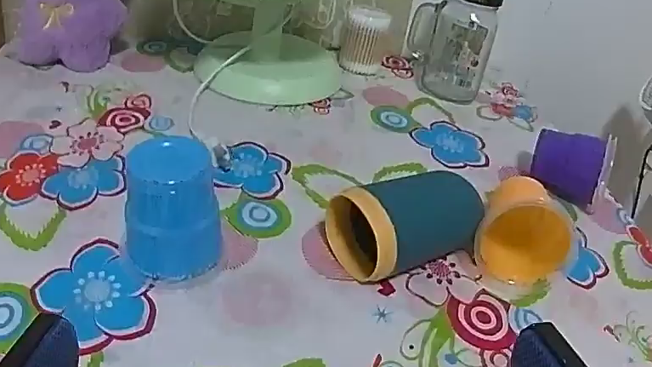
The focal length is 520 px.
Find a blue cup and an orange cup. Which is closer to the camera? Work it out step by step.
Blue cup: at (173, 236), depth ~ 31.2 cm
Orange cup: at (523, 240), depth ~ 36.5 cm
Compare the depths: 31.2 < 36.5
Closer: blue cup
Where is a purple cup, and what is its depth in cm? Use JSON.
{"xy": [570, 167], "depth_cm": 45.0}
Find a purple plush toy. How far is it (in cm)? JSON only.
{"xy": [74, 13], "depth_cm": 54.0}
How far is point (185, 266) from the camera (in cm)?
32.4
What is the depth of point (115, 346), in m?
0.287
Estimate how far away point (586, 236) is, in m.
0.430
